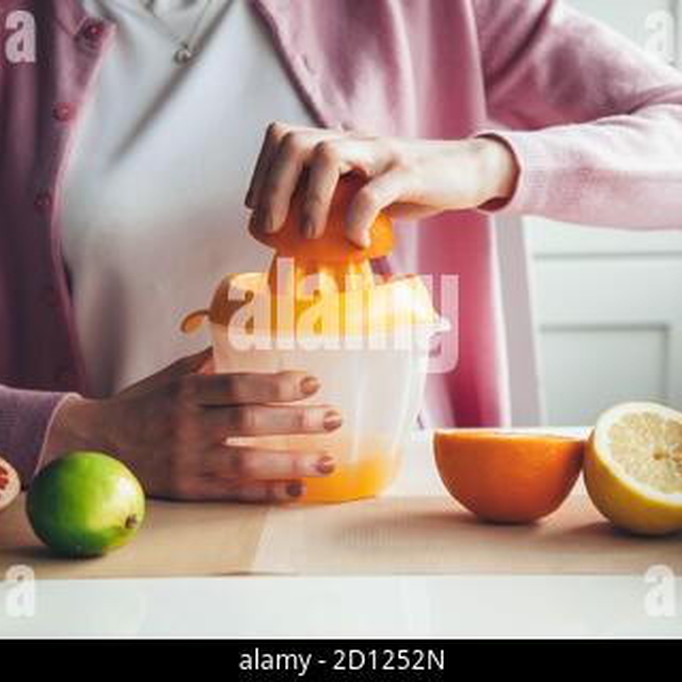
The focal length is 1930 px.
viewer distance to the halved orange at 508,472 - 101cm
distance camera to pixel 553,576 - 95cm
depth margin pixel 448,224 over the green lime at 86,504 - 42cm
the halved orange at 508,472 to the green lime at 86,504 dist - 22cm
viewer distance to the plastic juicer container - 102cm
